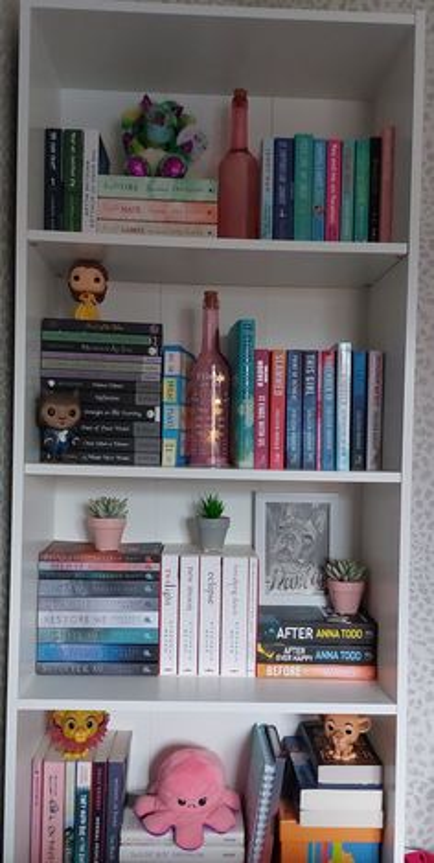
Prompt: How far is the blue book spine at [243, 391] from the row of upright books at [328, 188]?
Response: 0.36 meters

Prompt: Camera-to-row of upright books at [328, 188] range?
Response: 1.69 meters

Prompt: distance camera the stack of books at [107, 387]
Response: 1.67 meters

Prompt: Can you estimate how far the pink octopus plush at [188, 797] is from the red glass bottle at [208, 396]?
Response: 0.67 meters

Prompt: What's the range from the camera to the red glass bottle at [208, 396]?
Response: 1.71 meters

